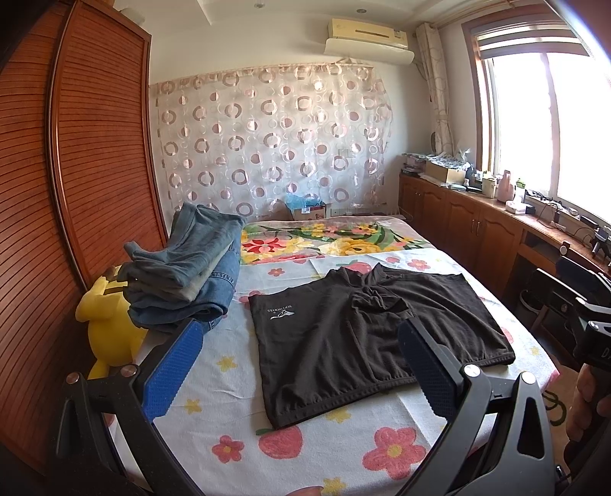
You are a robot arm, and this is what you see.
Given 3 ft, is the spot at pixel (285, 109) nearer the camera than that? Reply YES or NO.
NO
Give me the depth of the spot at pixel (212, 295). I need it in feet. Reply in plain English.
Looks like 1.0 ft.
Give me the range from the camera to the spot at pixel (381, 142). I need it in feet. Reply in plain English.
Its depth is about 6.8 ft.
What depth does the camera see the spot at pixel (120, 113) at in feet? Reply in plain English.
I'd estimate 2.4 ft.
Along the viewing direction, how far away is the spot at pixel (454, 159) in feet? Reply in plain English.
5.7 ft or so.
Work out how far the spot at pixel (311, 136) is from the camera's viewpoint. I need it in feet. Reply in plain English.
The depth is 6.6 ft.
Kindly provide the distance between the spot at pixel (285, 109) and the spot at pixel (454, 159). I need it in feet. Reply in plain English.
Looks like 5.3 ft.
Please report the distance between the lens and the spot at pixel (304, 181). I need it in feet. Reply in plain English.
It's 7.2 ft away.
